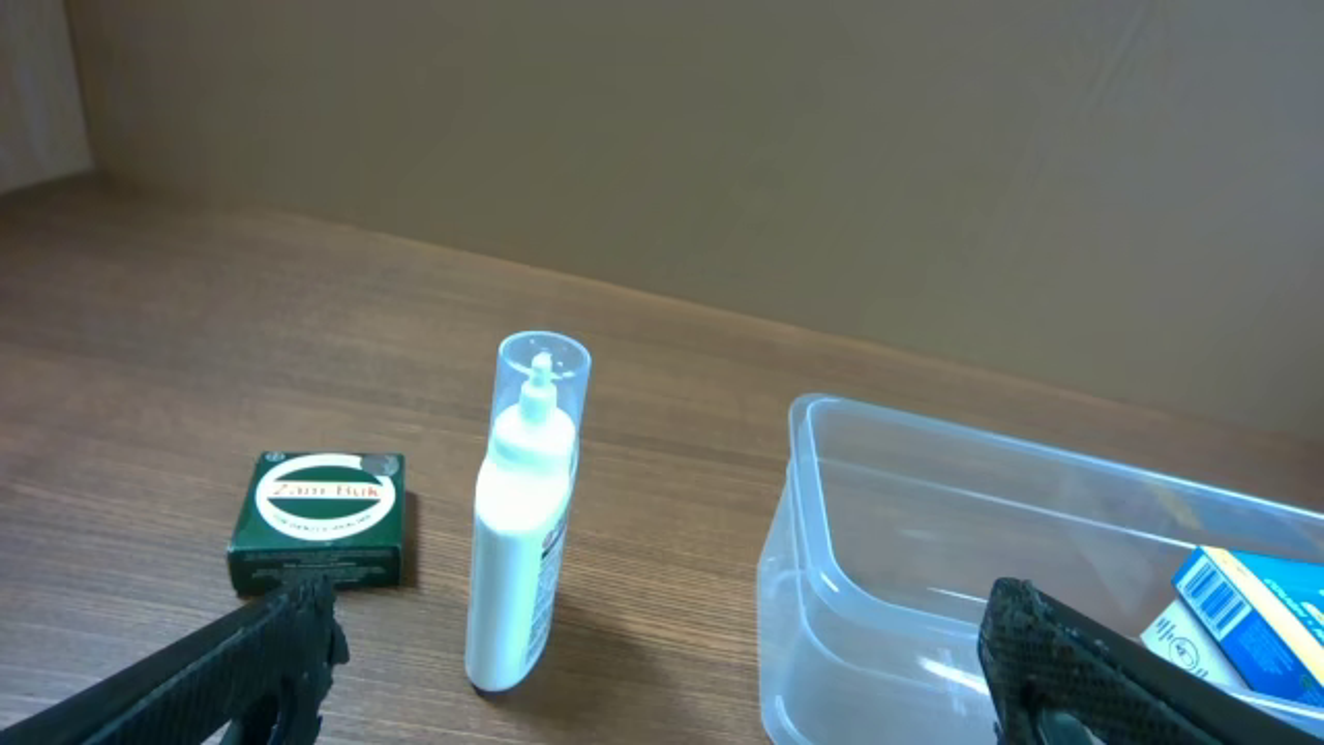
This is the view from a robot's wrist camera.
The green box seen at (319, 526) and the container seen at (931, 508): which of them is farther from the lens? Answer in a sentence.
Of the green box seen at (319, 526) and the container seen at (931, 508), the one farther from the camera is the container.

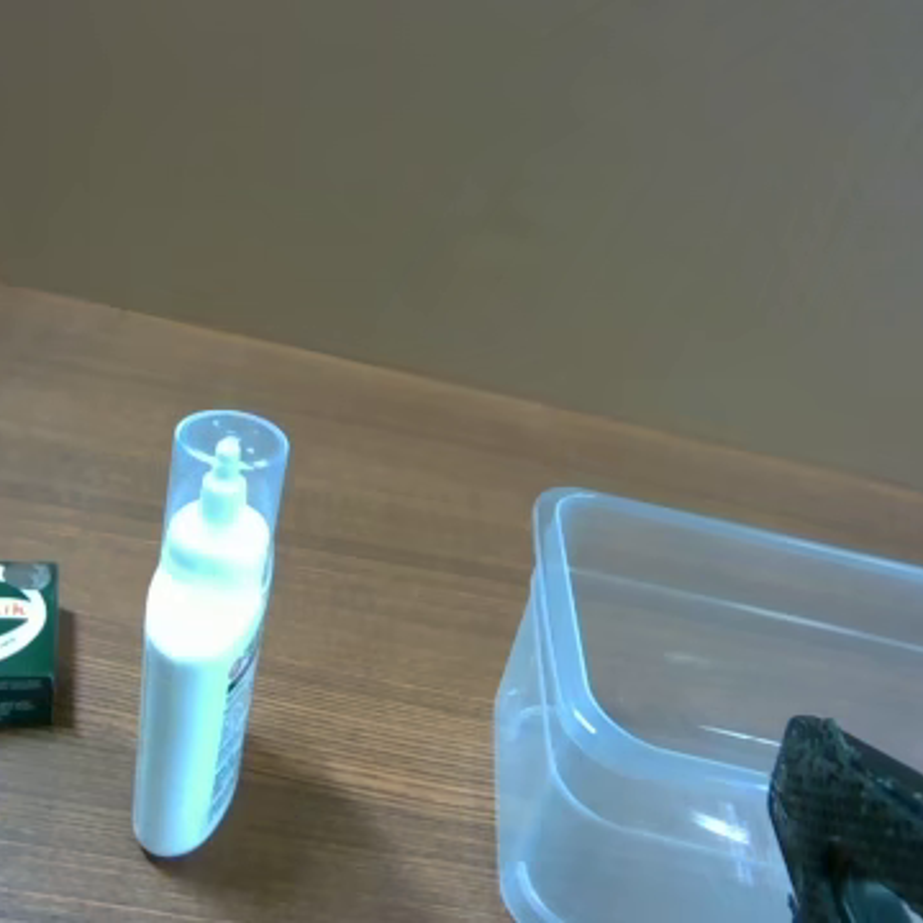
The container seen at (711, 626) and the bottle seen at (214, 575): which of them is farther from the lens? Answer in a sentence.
Of the container seen at (711, 626) and the bottle seen at (214, 575), the one farther from the camera is the container.

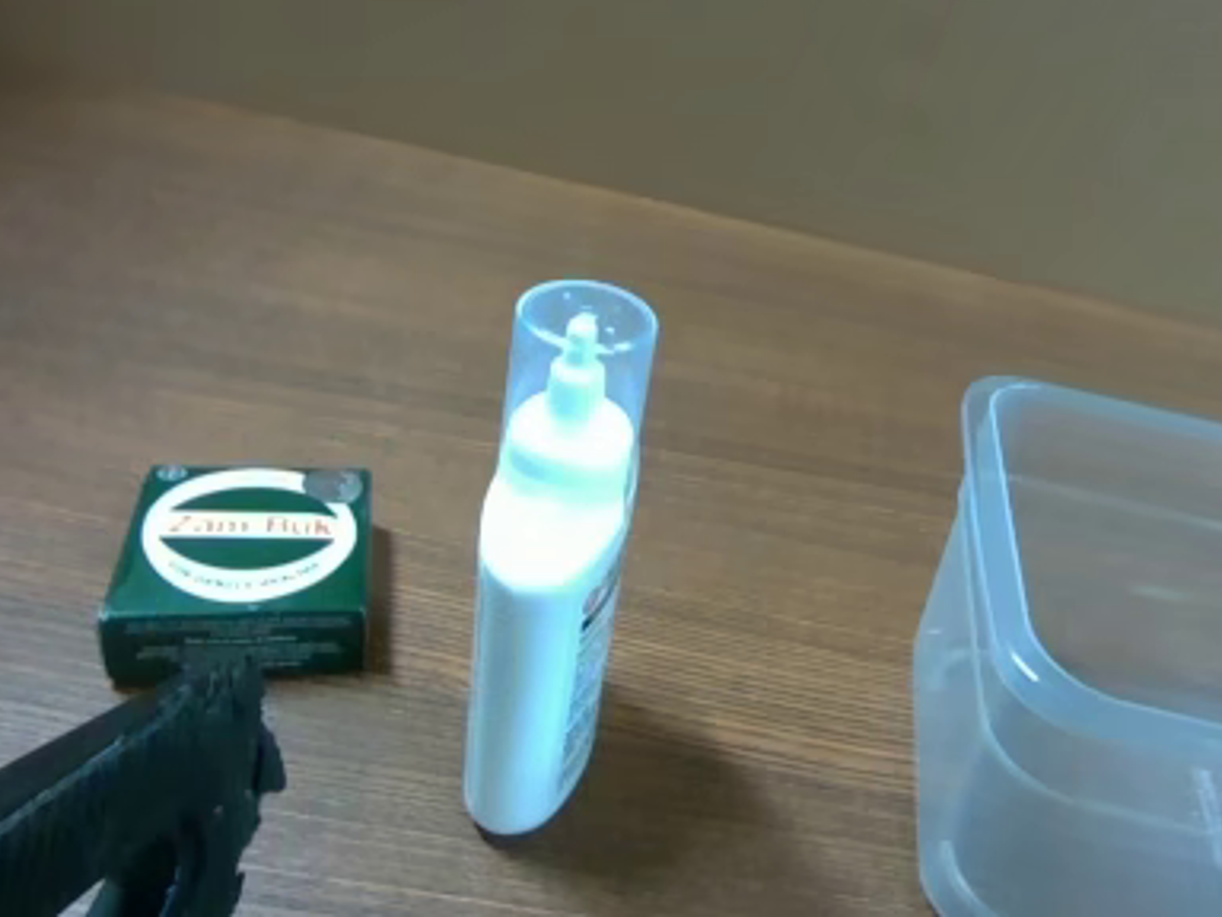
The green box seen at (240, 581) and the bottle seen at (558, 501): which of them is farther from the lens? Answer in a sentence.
Of the green box seen at (240, 581) and the bottle seen at (558, 501), the one farther from the camera is the green box.

